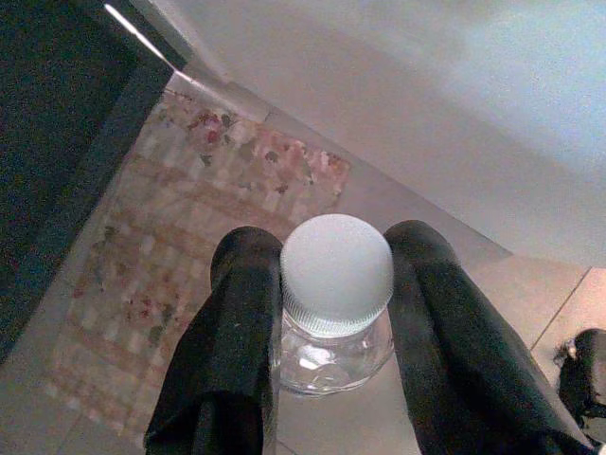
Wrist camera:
> Order the point at (190, 264) and the point at (360, 277) by distance to the camera: which is closest?
1: the point at (190, 264)
2: the point at (360, 277)
2: the point at (360, 277)
> Say how far the point at (124, 150) is from the point at (326, 228).
1: 159.4 centimetres
2: 74.3 centimetres
2: 74.3 centimetres
> How far away does the point at (442, 56) sit from the point where this was shot?
1: 62.9 centimetres
2: 29.2 centimetres
3: 135.5 centimetres
2: 29.2 centimetres
> What's the distance to the point at (326, 228) from the camera position?
1: 9.6 centimetres
2: 5.6 centimetres
1: 9.6 centimetres
> Find the difference in distance from the camera, the point at (86, 319) versus the point at (429, 282).
1: 323.1 centimetres
2: 191.7 centimetres
3: 113.8 centimetres
4: 67.5 centimetres
4: 67.5 centimetres
> what is distance between the point at (442, 56) and the point at (86, 319)
1: 109.1 centimetres
2: 77.2 centimetres
2: 77.2 centimetres
